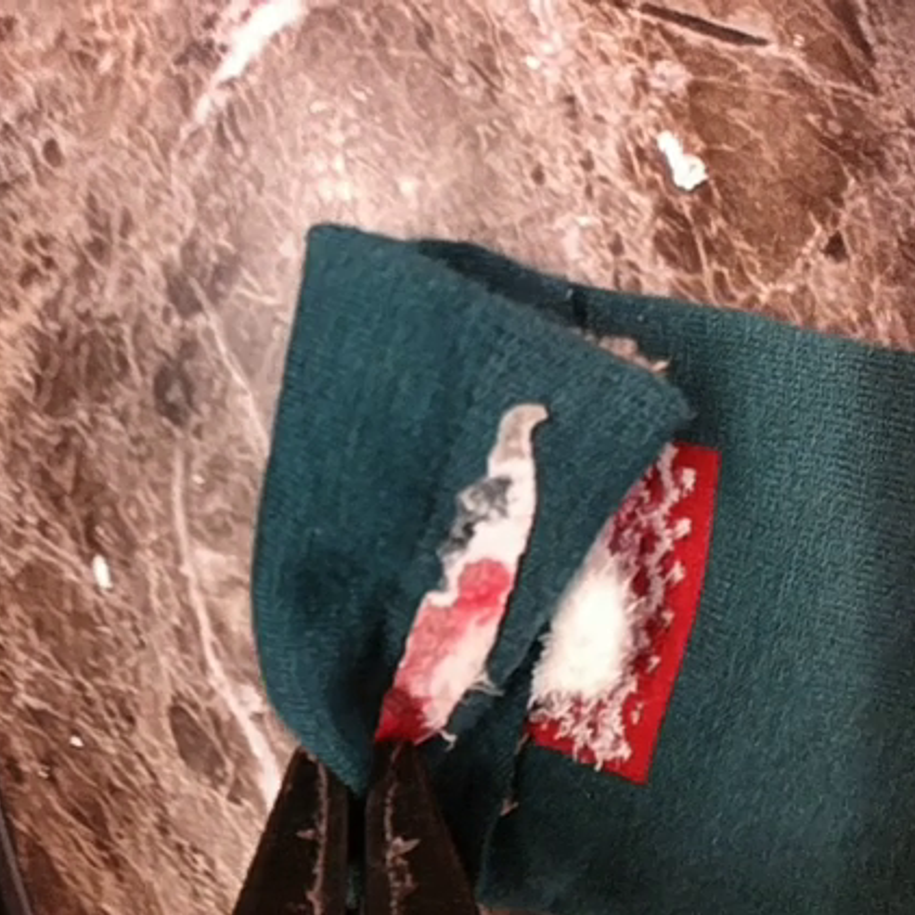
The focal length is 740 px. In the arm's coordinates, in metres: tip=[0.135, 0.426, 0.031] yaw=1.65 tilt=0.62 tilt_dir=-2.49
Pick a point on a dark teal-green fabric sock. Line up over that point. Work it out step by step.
Dark teal-green fabric sock: at (844, 818)
Going straight down, the gripper lands at: (414, 726)
Error right in the picture ≈ 0.057 m
Error up in the picture ≈ -0.003 m
Picture right, in the arm's axes = (cos(yaw), sin(yaw)) = (cos(1.65), sin(1.65)) = (-0.079, 0.997)
Picture up, in the arm's axes = (-sin(yaw), cos(yaw)) = (-0.997, -0.079)
Move = error right × picture right + error up × picture up = 0.057 × (-0.079, 0.997) + (-0.003) × (-0.997, -0.079) = (-0.002, 0.057) m
Goal = tip + move = (0.135, 0.426) + (-0.002, 0.057) = (0.133, 0.483) m
Distance to move = √((-0.002)² + 0.057²) = 0.057 m
Lined up already (within 0.02 m)? 0.057 ≥ 0.02, so no
